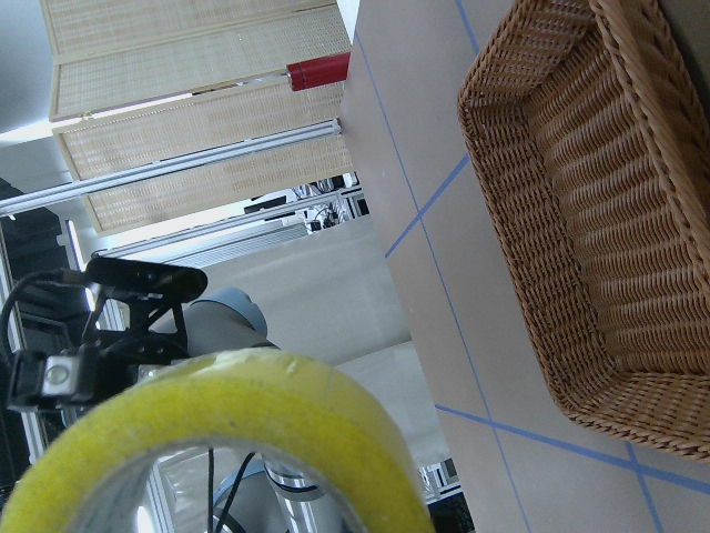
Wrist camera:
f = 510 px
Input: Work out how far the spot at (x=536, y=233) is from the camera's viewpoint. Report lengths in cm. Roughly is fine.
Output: Approx. 51 centimeters
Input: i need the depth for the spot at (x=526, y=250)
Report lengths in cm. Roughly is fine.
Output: Approx. 51 centimeters
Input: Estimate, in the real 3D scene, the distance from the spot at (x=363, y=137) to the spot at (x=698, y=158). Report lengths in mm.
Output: Approx. 960 millimeters
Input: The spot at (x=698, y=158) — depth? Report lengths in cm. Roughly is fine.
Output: Approx. 32 centimeters
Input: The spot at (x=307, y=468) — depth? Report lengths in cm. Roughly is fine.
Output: Approx. 10 centimeters
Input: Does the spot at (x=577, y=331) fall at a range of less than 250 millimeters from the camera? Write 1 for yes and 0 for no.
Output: 0
